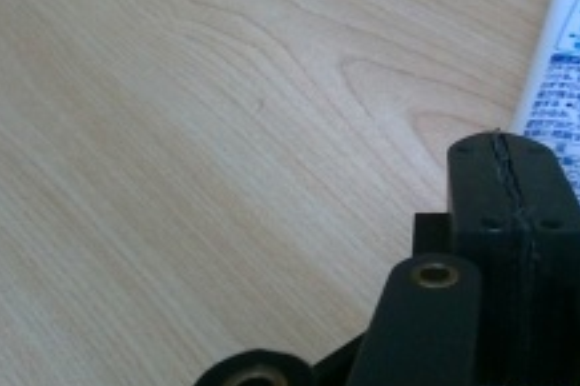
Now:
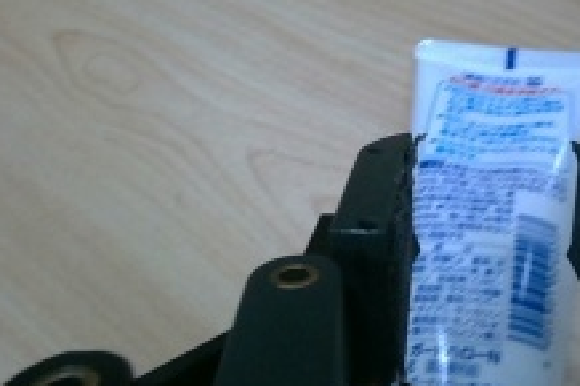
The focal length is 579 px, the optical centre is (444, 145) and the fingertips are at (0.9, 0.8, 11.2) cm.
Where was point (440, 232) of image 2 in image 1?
[565, 132]
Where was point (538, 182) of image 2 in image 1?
out of view
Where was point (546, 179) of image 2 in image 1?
out of view
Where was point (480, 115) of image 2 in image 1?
out of view
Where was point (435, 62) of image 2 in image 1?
out of view
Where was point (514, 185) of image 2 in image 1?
out of view
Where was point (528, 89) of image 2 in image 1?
out of view
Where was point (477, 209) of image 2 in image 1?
out of view
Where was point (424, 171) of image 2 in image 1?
[556, 66]
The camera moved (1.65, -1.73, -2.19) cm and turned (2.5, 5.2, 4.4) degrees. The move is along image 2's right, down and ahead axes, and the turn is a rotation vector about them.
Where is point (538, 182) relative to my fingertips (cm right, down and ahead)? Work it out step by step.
In image 1: out of view, so can't triangulate
Depth ≈ 15.0 cm
Right of the camera = (x − centre x) × depth / focal length = (538 − 444) × 15.0 / 579 = 2.4 cm
Down from the camera = (y − centre y) × depth / focal length = (182 − 145) × 15.0 / 579 = 1.0 cm
Offset = (right, down, depth) − fingertips = (2.4, 1.0, 15.0) − (0.9, 0.8, 11.2) = (1.5, 0.2, 3.8) cm
Would closing now pinch that exact spot? no
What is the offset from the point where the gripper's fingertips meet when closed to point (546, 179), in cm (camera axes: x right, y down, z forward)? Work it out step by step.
In image 1: out of view, so can't triangulate
Depth ≈ 15.1 cm
Right of the camera = (x − centre x) × depth / focal length = (546 − 444) × 15.1 / 579 = 2.7 cm
Down from the camera = (y − centre y) × depth / focal length = (179 − 145) × 15.1 / 579 = 0.9 cm
Offset = (right, down, depth) − fingertips = (2.7, 0.9, 15.1) − (0.9, 0.8, 11.2) = (1.8, 0.1, 3.9) cm
Would closing now pinch that exact spot? no
